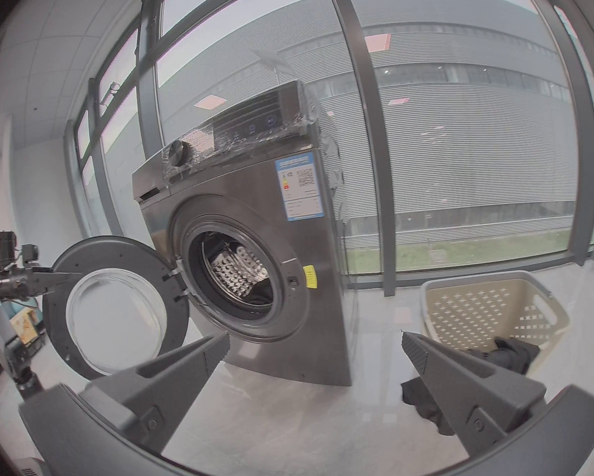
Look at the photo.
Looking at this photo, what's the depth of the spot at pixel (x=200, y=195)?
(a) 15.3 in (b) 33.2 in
a
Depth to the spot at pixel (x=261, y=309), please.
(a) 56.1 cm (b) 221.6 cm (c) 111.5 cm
a
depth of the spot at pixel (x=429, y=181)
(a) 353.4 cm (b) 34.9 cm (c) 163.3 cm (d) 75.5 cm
d
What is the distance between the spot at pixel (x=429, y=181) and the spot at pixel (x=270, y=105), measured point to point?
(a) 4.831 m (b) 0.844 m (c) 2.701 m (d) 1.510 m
b
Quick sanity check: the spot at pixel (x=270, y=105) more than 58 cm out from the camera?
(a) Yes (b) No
b
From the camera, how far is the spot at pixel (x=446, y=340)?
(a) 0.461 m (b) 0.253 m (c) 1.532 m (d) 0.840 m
a
